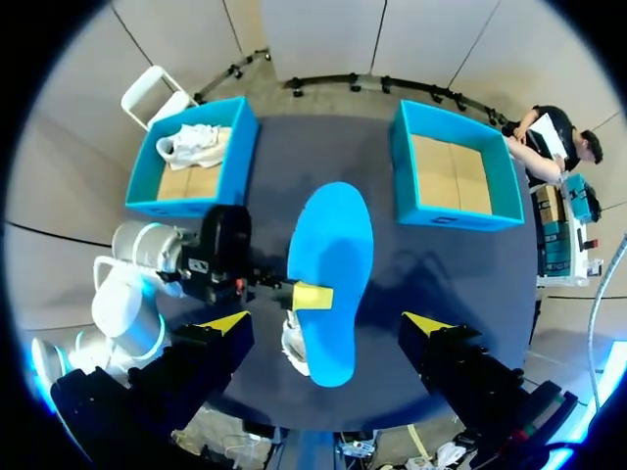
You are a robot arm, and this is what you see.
Input: I want to know how far the surface at (306, 158) is from the surface at (300, 296). Report lengths in metres. Tell me briefly.
Output: Roughly 0.447 m in a straight line.
Input: Can you tell if the surface at (306, 158) is more than 1 m away from the camera? (Y/N)
Output: N
Input: What's the straight distance from the surface at (302, 201) over to the surface at (263, 183), in metres? Tell me briefly.
Output: Looks like 0.123 m.
Input: What's the camera's distance to the surface at (302, 201), in metres? Tell me briefly.
Output: Estimated at 0.521 m.
Input: Guess how far the surface at (265, 412) is from the lens. Report lengths in metres. Tell me briefly.
Output: It's about 0.442 m away.
Input: Estimate the distance from the camera to the surface at (383, 390). Report lengths in metres. Tell me briefly.
Output: Maybe 0.454 m.
